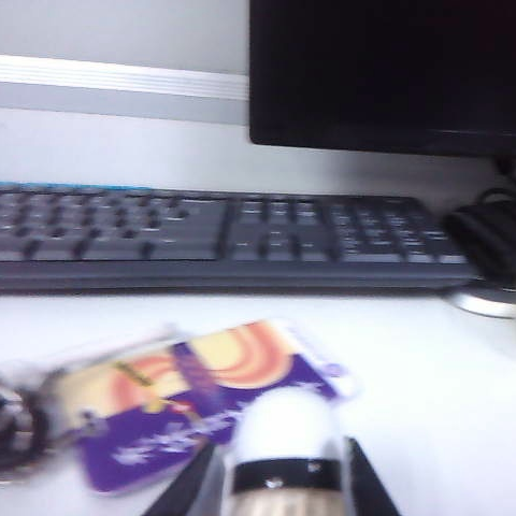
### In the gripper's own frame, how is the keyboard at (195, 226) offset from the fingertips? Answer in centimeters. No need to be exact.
left 8 centimetres; down 5 centimetres; forward 21 centimetres

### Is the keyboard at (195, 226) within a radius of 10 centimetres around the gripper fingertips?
no

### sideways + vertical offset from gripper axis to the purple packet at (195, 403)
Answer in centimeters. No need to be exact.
left 5 centimetres; down 6 centimetres

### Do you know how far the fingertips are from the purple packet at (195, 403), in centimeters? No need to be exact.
11 centimetres

